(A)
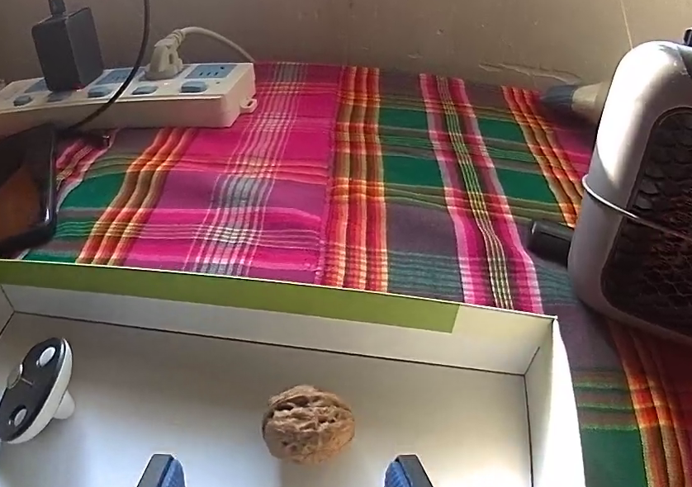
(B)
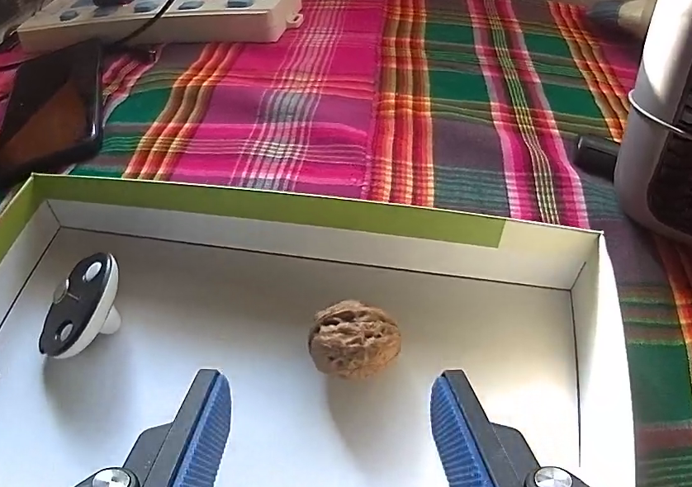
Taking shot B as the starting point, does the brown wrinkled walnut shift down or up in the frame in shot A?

down

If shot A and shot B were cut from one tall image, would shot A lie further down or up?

up

